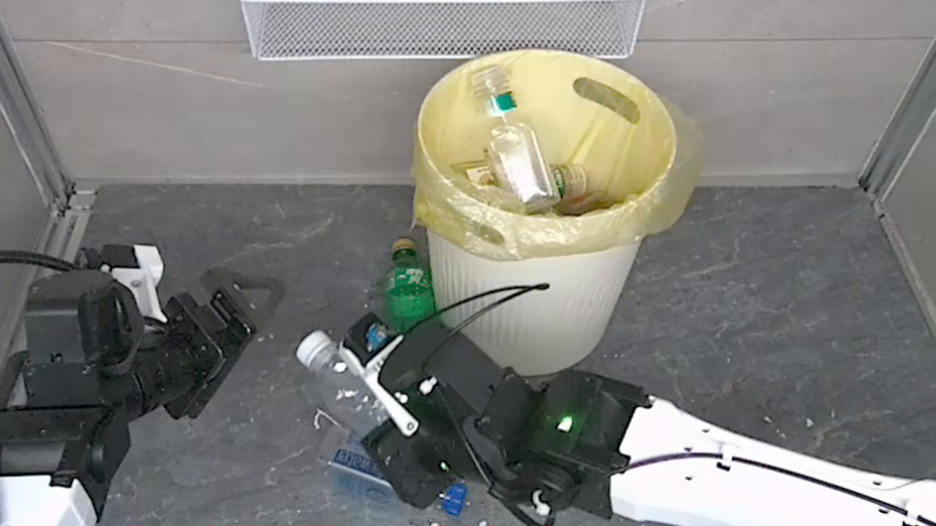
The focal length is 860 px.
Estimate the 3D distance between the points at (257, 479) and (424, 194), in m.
0.376
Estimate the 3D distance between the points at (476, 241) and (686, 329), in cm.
39.5
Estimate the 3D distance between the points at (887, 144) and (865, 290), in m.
0.232
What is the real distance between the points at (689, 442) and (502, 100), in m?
0.516
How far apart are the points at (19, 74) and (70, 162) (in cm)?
16.1
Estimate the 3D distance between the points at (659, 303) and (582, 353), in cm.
13.6
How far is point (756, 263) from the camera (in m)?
1.157
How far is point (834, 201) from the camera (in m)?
1.237
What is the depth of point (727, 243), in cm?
116.9
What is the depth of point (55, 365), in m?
0.581
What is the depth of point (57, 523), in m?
0.503
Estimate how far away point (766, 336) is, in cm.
107.7
